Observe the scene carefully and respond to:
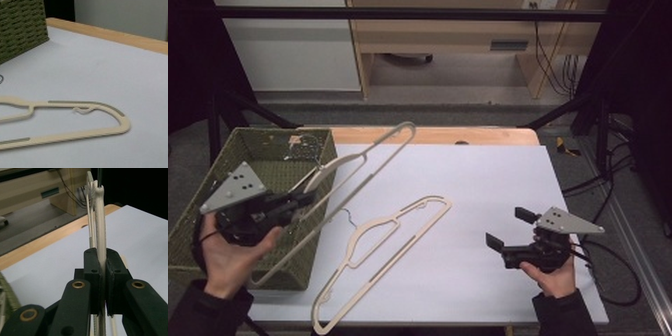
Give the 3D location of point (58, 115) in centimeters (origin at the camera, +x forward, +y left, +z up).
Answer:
(35.0, 3.8, -4.7)

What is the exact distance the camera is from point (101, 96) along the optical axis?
0.38 meters

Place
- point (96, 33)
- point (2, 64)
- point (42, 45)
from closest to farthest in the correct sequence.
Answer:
point (2, 64) → point (42, 45) → point (96, 33)

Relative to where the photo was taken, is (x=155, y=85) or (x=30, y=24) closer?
(x=155, y=85)

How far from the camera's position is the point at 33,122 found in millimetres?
341

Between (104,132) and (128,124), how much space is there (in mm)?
34

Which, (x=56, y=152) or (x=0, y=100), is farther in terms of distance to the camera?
(x=0, y=100)

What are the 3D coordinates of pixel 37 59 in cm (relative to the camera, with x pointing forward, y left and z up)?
(50.7, 9.9, 5.2)

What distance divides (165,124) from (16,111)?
0.717 feet

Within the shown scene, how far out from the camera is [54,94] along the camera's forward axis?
0.40 m

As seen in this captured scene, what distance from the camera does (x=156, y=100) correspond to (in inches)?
14.08

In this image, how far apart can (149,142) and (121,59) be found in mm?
217

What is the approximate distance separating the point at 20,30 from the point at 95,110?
26.9 cm

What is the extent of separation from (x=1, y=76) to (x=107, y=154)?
10.94 inches

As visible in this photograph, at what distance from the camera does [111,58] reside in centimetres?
47.9

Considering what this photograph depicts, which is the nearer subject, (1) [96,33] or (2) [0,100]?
(2) [0,100]

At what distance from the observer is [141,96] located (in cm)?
36.9

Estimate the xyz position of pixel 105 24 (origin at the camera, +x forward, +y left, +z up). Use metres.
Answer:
(1.772, -0.153, 0.431)

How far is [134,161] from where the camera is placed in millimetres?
269

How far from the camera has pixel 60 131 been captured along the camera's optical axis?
321 mm

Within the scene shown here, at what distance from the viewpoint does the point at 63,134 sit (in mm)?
309

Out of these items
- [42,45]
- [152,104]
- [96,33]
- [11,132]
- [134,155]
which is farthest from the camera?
[96,33]

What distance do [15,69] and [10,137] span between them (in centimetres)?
19.4
